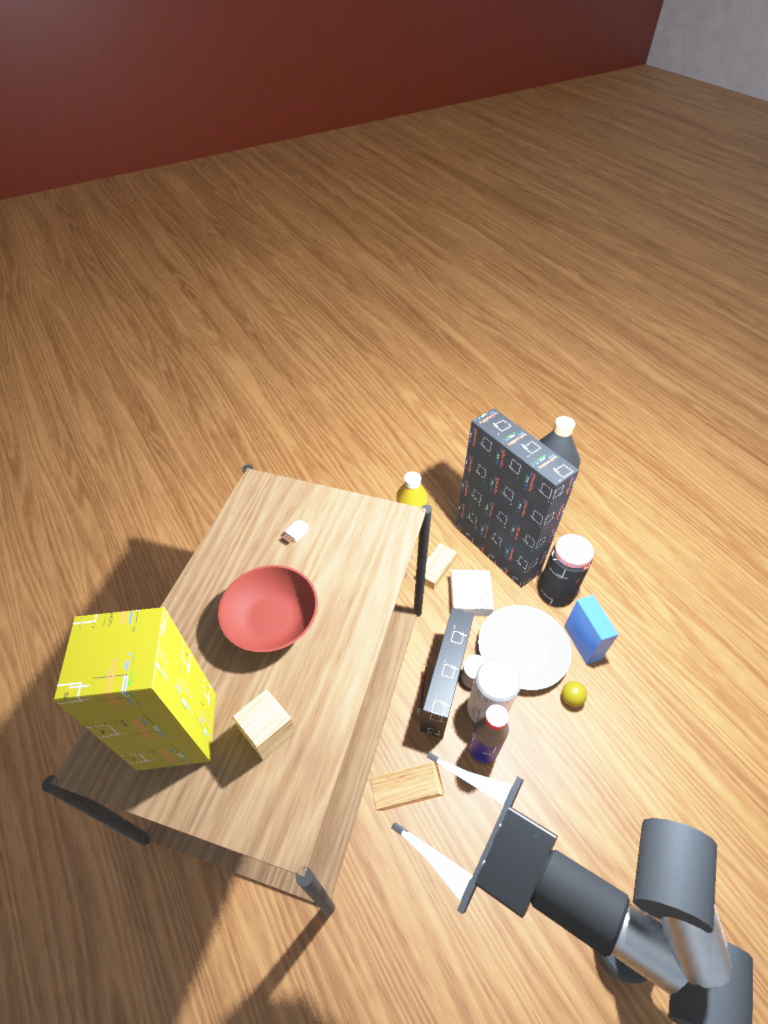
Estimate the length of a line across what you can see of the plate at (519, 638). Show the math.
Physical size ~ 15.4 cm
Edges: (490, 615), (563, 675)
Apparent size = sqrt((563 - 490)**2 + (675 - 615)**2) = 94 px
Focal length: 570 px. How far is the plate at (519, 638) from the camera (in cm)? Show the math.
Distance = focal length * physical size / apparent size = 570 * 15.4 / 94 = 93.4 cm
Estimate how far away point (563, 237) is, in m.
1.980
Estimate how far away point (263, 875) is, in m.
0.787
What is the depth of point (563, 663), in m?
0.967
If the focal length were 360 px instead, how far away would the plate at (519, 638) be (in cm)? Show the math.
Distance = focal length * physical size / apparent size = 360 * 15.4 / 94 = 59.0 cm
